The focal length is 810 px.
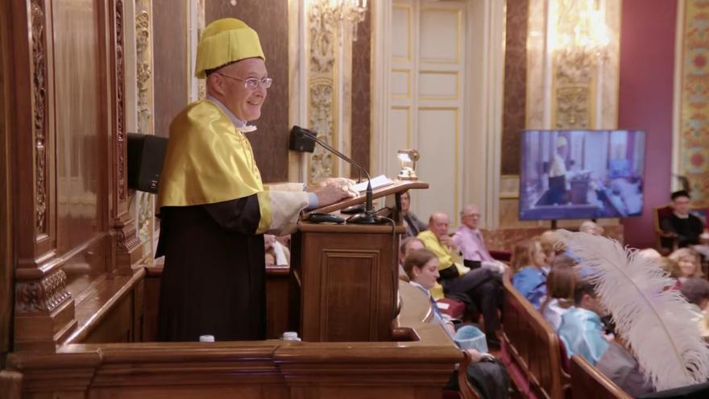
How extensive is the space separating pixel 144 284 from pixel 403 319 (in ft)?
3.85

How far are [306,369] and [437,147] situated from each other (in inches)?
324

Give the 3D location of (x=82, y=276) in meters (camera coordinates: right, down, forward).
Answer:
(-0.85, 0.24, 2.54)

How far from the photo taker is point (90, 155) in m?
2.66

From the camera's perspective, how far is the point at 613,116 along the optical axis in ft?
34.2

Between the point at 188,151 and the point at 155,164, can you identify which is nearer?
the point at 188,151

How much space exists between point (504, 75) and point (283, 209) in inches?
311

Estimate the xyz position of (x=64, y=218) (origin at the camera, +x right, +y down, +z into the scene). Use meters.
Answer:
(-0.83, 0.05, 2.32)

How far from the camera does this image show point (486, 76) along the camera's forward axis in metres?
9.85

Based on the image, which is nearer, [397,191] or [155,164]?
[397,191]

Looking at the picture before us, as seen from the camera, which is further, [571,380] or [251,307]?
[571,380]

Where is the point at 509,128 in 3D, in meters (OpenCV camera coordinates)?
(1.93, -0.88, 10.07)

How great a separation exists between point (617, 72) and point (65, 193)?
9195mm

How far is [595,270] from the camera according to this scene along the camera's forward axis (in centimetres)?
247

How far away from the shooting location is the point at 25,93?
1.96 metres

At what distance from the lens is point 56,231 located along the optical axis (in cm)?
221

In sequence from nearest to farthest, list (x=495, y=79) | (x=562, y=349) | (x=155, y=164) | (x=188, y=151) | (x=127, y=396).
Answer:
(x=127, y=396) < (x=188, y=151) < (x=155, y=164) < (x=562, y=349) < (x=495, y=79)

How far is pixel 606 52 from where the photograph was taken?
33.3ft

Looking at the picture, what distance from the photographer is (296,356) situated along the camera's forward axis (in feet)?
6.77

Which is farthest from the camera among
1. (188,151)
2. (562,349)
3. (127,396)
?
(562,349)

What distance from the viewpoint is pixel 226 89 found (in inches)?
108

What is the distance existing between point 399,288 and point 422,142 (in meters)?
7.37

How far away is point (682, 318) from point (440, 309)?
10.3 ft
